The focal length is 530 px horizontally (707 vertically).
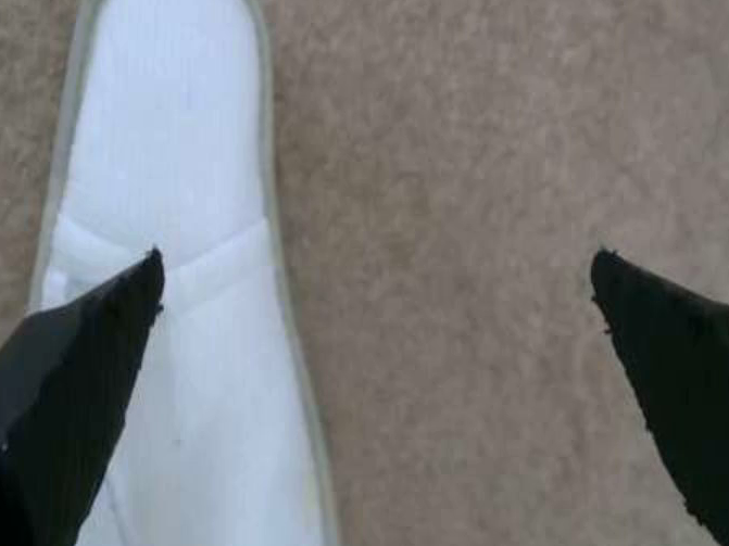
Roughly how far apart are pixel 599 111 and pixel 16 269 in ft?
1.004

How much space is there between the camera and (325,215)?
24.0cm

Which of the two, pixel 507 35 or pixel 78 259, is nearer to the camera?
pixel 78 259

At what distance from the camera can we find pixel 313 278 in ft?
0.748

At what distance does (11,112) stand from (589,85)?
305 millimetres

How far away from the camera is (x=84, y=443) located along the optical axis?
0.083 meters

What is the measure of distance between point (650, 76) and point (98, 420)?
35.6 centimetres

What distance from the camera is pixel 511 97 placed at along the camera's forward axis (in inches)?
11.73

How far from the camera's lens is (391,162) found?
26.0 cm

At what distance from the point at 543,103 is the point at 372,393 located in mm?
171

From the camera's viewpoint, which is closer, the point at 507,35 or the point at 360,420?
the point at 360,420

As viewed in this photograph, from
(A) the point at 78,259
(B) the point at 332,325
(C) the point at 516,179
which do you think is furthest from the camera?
(C) the point at 516,179

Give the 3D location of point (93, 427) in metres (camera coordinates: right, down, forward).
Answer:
(-0.047, 0.020, 0.087)

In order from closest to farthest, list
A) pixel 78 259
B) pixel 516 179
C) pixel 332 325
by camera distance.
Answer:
pixel 78 259, pixel 332 325, pixel 516 179

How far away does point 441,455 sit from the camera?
0.221 meters

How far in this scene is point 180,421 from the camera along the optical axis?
0.558ft

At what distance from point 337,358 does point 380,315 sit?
1.01 inches

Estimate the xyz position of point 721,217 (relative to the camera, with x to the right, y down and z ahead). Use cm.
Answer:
(21.0, -2.4, 31.8)

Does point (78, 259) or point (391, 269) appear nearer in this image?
point (78, 259)

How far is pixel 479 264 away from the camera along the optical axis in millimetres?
256

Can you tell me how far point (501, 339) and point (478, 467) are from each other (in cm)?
4.7

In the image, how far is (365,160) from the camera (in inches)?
10.08

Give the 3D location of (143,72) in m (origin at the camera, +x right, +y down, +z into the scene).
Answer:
(-0.085, -0.058, 0.197)
